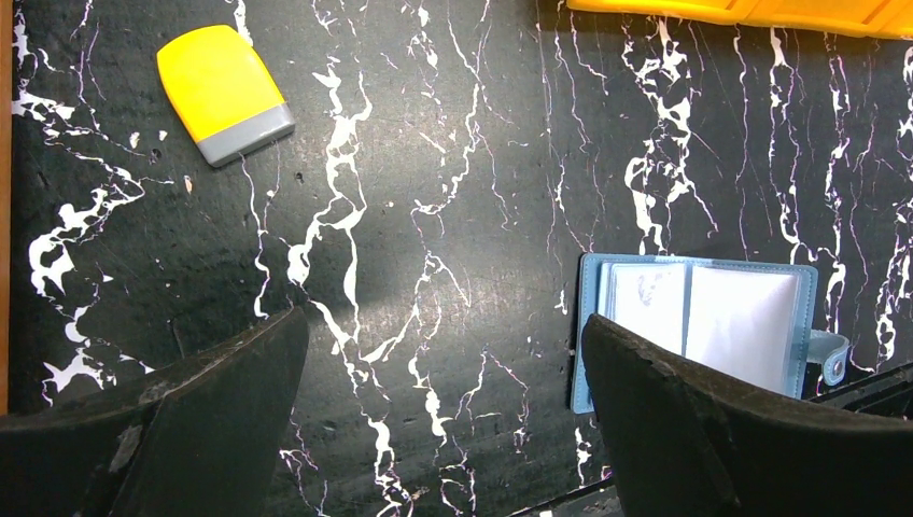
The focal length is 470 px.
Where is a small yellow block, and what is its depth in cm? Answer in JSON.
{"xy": [221, 92], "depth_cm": 20.1}
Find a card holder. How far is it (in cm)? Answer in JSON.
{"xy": [700, 318], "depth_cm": 31.6}
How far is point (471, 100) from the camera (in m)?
0.261
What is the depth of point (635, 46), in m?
0.292
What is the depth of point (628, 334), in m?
0.118
